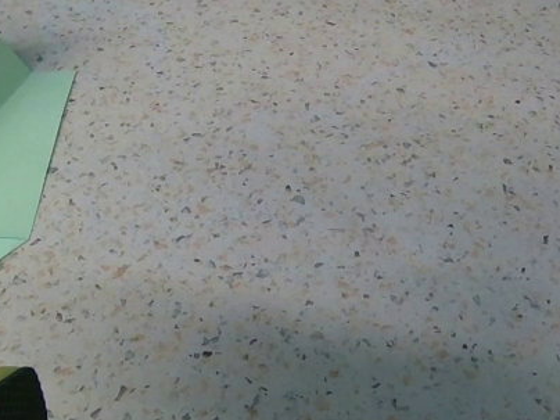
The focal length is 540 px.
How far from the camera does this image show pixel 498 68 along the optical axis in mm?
262

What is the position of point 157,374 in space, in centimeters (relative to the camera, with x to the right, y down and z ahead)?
(-3.8, 5.1, 17.1)

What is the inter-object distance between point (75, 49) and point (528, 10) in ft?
0.796

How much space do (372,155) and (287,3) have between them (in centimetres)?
11.7

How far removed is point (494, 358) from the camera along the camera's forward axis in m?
0.175

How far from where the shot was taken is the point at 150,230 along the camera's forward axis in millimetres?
203

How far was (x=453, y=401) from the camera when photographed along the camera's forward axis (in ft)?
0.546

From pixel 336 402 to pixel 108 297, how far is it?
8.3 cm

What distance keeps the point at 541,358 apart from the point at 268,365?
0.291 ft

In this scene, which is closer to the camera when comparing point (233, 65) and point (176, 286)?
point (176, 286)

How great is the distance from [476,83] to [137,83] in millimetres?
160

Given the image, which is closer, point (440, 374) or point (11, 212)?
point (440, 374)

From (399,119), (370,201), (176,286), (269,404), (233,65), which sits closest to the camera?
(269,404)

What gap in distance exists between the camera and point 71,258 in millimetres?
195

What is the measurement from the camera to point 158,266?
0.636ft

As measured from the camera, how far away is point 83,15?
0.929 ft

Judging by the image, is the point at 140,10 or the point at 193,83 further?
the point at 140,10

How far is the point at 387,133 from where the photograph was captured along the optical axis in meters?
0.234

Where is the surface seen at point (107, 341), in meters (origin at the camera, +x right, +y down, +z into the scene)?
(-0.056, 0.042, 0.177)

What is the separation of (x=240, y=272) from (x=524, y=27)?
0.686 feet

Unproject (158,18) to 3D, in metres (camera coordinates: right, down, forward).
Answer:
(-0.063, -0.100, 0.282)

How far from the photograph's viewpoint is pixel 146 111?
0.241 m

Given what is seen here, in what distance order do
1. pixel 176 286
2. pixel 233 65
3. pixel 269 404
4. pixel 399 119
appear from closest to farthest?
1. pixel 269 404
2. pixel 176 286
3. pixel 399 119
4. pixel 233 65
